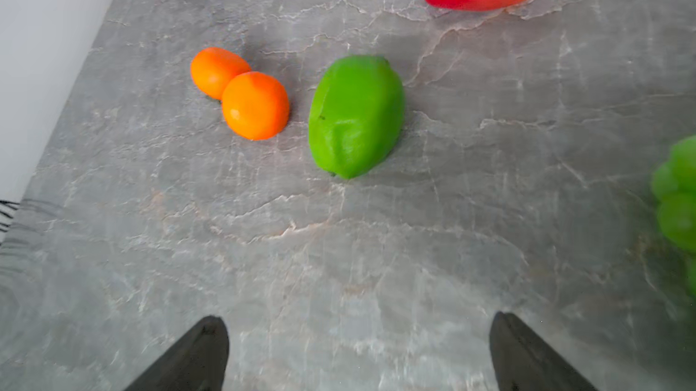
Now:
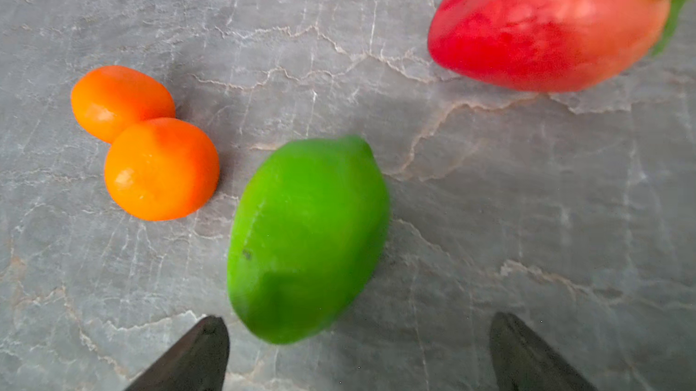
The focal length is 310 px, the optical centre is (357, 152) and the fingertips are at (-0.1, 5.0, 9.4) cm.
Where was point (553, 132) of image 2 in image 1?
[511, 35]
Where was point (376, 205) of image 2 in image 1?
[395, 85]
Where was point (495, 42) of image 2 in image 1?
out of view
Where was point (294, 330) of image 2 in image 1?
[354, 165]
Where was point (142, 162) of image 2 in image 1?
[245, 98]
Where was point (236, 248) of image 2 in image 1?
[315, 116]
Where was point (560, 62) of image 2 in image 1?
out of view
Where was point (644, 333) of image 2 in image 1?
[568, 141]
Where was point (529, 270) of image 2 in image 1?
[498, 121]
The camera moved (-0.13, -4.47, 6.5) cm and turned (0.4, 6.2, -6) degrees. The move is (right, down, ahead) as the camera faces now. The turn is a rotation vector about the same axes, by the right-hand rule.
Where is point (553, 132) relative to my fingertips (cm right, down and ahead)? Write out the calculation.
Same point in image 1: (511, 35)
Lens distortion: small, but non-square pixels can throw off triangulation
Depth: about 11.7 cm
Right of the camera = (x - centre x) * depth / focal length = (553 - 357) * 11.7 / 310 = 7.4 cm
Down from the camera = (y - centre y) * depth / focal length = (132 - 152) * 11.7 / 310 = -0.8 cm
Offset = (right, down, depth) - fingertips = (7.4, -0.8, 11.7) - (-0.1, 5.0, 9.4) = (7.5, -5.8, 2.3) cm
Is that point where the fingertips would close? no
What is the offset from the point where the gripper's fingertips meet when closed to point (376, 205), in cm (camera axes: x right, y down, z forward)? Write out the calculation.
Same point in image 1: (395, 85)
Lens distortion: small, but non-square pixels can throw off triangulation
Depth: about 9.7 cm
Right of the camera: about 0.6 cm
Down from the camera: about 1.5 cm
Offset = (right, down, depth) - fingertips = (0.6, 1.5, 9.7) - (-0.1, 5.0, 9.4) = (0.7, -3.5, 0.3) cm
Is that point where the fingertips would close? no
